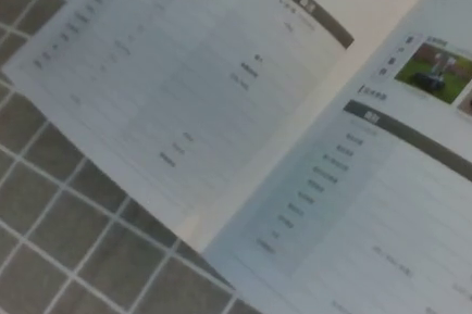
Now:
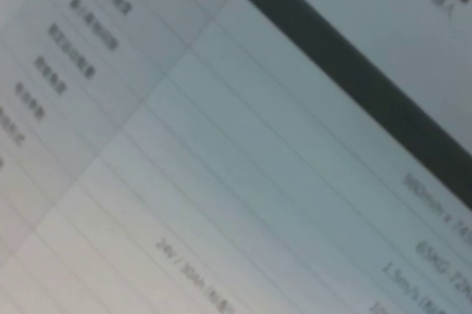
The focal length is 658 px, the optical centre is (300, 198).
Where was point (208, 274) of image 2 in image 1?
[399, 257]
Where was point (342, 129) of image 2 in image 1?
[454, 188]
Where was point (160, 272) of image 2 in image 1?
[376, 260]
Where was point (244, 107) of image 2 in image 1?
[408, 184]
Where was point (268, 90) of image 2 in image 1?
[418, 176]
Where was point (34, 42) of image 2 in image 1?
[307, 174]
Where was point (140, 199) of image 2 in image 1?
[363, 229]
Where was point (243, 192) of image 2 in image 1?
[412, 219]
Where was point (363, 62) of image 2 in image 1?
[460, 159]
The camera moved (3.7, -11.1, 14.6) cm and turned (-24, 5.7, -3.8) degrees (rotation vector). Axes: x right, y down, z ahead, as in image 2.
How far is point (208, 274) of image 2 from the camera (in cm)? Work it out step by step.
Match in image 1: (399, 257)
Lens distortion: small
With the camera's turn undone = (399, 257) rotated by (24, -5.7, 3.8) degrees = (340, -21)
Parallax in y = -21 - 274 = -295 px
Pixels from centre = -21 - 198 = -219 px
Depth = (focal length * move down - pixels from centre * move ahead) / parallax = (658 * (-11.1) - (-219) * 14.6) / (-295) = (-7303.8 - (-3197.4)) / (-295) = -4106.4 / (-295) = 13.9 cm
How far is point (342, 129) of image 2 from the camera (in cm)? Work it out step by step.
Match in image 1: (454, 188)
Lens distortion: small
With the camera's turn undone = (454, 188) rotated by (24, -5.7, 3.8) degrees = (407, -94)
Parallax in y = -94 - 129 = -223 px
Pixels from centre = -94 - 198 = -292 px
Depth = (focal length * move down - pixels from centre * move ahead) / parallax = (658 * (-11.1) - (-292) * 14.6) / (-223) = (-7303.8 - (-4263.2)) / (-223) = -3040.6 / (-223) = 13.6 cm
